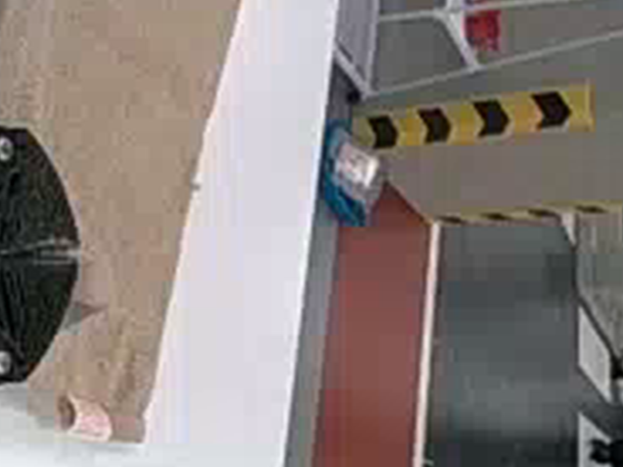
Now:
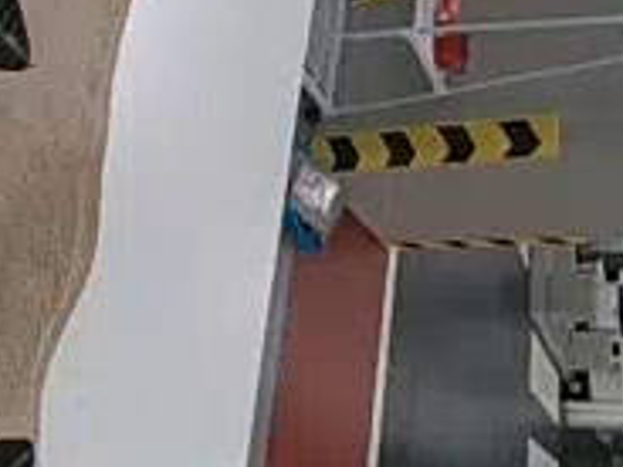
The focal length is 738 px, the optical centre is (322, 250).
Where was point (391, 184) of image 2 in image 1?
[430, 159]
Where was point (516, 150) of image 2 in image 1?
[549, 121]
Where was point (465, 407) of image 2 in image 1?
[512, 382]
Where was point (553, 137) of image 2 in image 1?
[584, 106]
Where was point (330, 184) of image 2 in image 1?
[371, 160]
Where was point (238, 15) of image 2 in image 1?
out of view
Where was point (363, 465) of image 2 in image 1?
[411, 438]
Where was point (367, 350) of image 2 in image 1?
[412, 322]
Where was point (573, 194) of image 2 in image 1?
[607, 162]
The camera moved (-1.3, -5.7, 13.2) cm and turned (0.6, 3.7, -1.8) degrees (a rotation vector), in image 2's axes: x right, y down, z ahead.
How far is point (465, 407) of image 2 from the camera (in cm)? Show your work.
In image 1: (512, 382)
Lens distortion: small
Without the rotation = (512, 382) rotated by (-0.6, -3.7, 1.8) degrees = (458, 393)
Parallax in y = 393 - 407 = -14 px
Pixels from centre = 393 - 250 = 143 px
Depth = (focal length · move down - pixels from centre · move ahead) / parallax = (738 · (-5.7) - 143 · 13.2) / (-14) = (-4206.6 - 1887.6) / (-14) = -6094.2 / (-14) = 435.3 cm
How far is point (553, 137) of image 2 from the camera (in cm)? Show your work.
In image 1: (584, 106)
Lens distortion: small
Without the rotation = (584, 106) rotated by (-0.6, -3.7, 1.8) degrees = (535, 124)
Parallax in x = 535 - 553 = -18 px
Pixels from centre = 535 - 322 = 213 px
Depth = (focal length · move right - pixels from centre · move ahead) / parallax = (738 · (-1.3) - 213 · 13.2) / (-18) = (-959.4 - 2811.6) / (-18) = -3771 / (-18) = 209.5 cm
